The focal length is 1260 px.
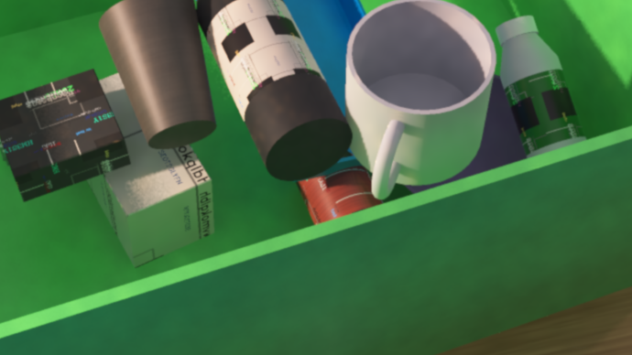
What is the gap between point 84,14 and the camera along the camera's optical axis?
106.7cm

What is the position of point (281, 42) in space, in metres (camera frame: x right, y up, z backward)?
(-0.022, 0.088, -0.823)

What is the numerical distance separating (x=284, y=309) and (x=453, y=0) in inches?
17.06

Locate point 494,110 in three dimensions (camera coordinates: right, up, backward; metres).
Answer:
(0.144, 0.054, -1.015)

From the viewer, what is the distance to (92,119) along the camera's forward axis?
0.878m

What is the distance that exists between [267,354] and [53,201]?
25.4 cm

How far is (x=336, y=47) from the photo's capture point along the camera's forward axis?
0.981m

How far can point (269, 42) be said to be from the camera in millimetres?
822

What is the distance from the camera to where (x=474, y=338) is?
2.987 ft

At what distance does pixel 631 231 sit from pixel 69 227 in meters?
0.412

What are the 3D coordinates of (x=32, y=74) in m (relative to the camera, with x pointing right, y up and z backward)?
(-0.231, 0.084, -1.031)

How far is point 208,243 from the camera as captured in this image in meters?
0.947

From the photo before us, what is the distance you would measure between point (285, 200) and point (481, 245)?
0.736 ft

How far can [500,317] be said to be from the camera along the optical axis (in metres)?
0.897

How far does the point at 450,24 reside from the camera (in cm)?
80.7

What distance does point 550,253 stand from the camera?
839 millimetres
